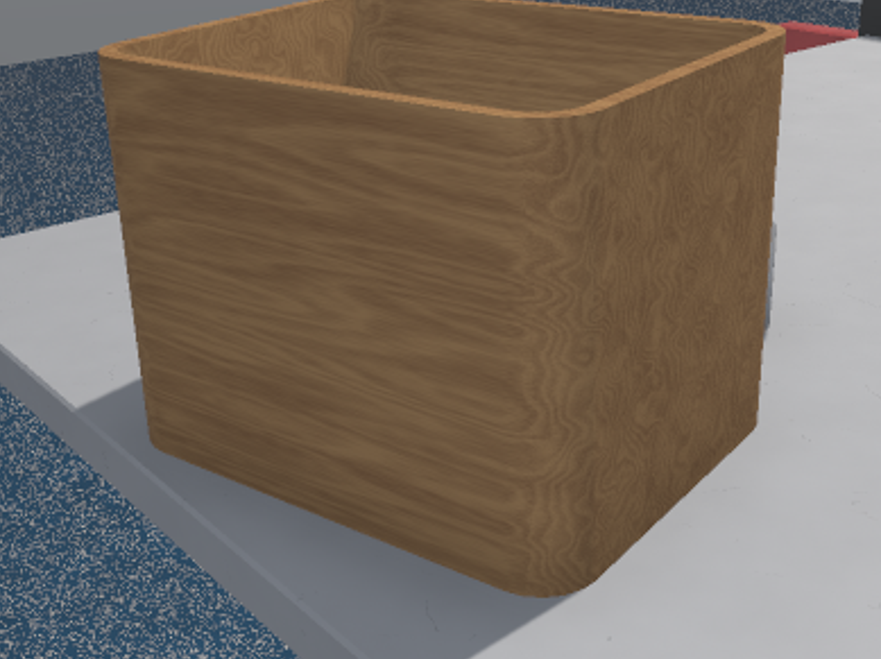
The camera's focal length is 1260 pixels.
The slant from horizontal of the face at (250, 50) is 90°.
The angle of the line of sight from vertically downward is 66°.
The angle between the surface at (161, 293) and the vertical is 0°.
